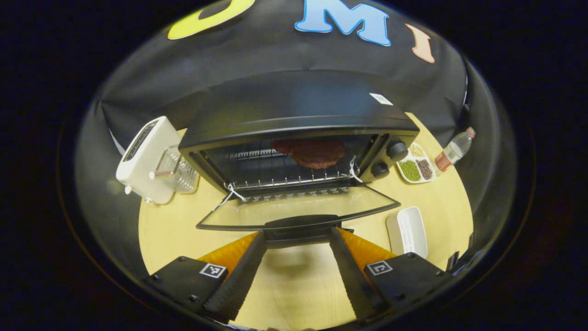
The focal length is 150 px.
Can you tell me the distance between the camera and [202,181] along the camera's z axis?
0.305m

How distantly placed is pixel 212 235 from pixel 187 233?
7.0cm

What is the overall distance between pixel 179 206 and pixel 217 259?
0.289m

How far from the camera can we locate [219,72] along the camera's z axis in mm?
264

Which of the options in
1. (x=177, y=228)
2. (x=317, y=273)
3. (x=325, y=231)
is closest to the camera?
(x=325, y=231)

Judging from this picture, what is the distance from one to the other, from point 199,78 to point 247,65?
14.6cm

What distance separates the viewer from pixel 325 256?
20.6 centimetres

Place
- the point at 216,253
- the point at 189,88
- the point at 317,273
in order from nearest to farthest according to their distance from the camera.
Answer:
the point at 216,253 < the point at 317,273 < the point at 189,88

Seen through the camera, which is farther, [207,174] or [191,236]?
[191,236]

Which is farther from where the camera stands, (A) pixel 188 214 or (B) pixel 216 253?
(A) pixel 188 214

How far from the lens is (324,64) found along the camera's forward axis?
10.77 inches

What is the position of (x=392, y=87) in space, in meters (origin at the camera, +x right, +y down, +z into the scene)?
(0.350, -0.329, 0.362)

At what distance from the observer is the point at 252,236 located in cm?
12.8

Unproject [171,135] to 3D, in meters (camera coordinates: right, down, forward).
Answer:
(-0.296, -0.090, 0.250)

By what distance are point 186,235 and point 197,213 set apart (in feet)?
0.226

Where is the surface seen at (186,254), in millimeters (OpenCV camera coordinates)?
(-228, 206, 193)

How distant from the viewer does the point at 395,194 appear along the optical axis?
272 millimetres

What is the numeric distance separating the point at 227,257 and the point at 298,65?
1.333 feet

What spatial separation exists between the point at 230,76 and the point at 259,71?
0.260 feet

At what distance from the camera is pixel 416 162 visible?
304mm

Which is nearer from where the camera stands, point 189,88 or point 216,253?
point 216,253

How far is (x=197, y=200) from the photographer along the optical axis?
276 mm

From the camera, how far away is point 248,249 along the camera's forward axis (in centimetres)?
10.3
